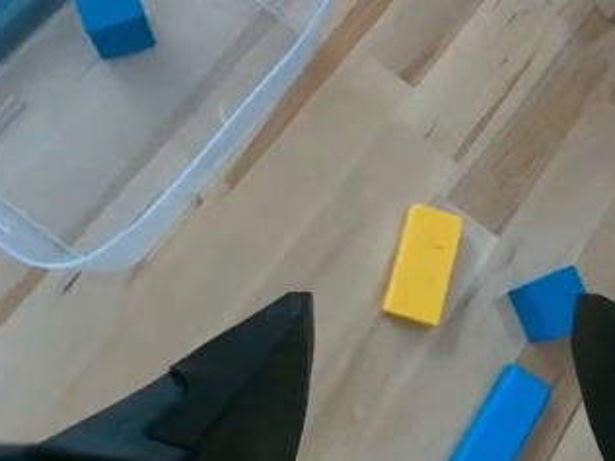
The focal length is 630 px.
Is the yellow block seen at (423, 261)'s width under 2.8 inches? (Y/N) Y
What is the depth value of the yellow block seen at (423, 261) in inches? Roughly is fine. 13
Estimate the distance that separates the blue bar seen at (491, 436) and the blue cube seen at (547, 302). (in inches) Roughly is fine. 3
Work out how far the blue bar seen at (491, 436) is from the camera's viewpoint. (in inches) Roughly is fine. 12
